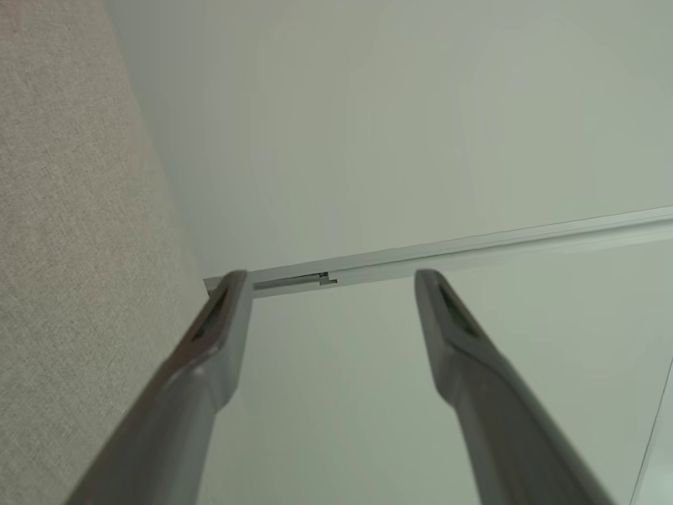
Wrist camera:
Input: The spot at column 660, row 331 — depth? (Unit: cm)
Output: 91 cm
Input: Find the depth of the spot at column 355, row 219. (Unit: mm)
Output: 733 mm
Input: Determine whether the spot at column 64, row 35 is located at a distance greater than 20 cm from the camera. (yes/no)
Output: yes
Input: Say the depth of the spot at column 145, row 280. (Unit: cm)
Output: 31 cm
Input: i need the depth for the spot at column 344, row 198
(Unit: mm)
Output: 714 mm
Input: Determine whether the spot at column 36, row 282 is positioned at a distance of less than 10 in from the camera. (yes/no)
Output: yes
